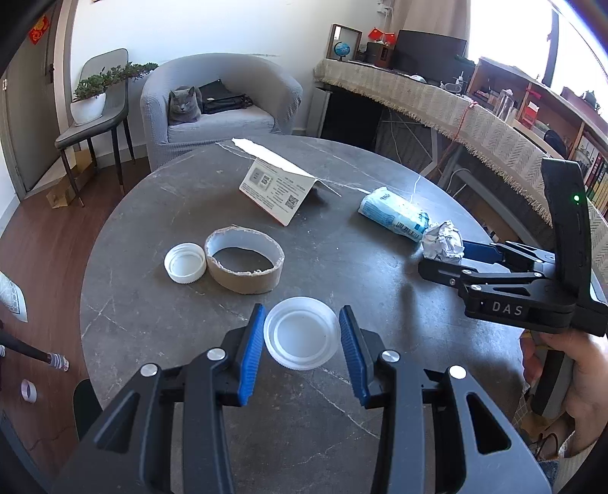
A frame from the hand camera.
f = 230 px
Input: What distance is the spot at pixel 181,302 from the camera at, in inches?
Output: It's about 5.4 inches away.
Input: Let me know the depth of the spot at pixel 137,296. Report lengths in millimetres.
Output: It's about 132 millimetres away.
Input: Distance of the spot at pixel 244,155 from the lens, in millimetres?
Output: Somewhere near 287 millimetres.
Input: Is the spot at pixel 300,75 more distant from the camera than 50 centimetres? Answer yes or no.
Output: Yes
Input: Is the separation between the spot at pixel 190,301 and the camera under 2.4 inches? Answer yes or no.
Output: No
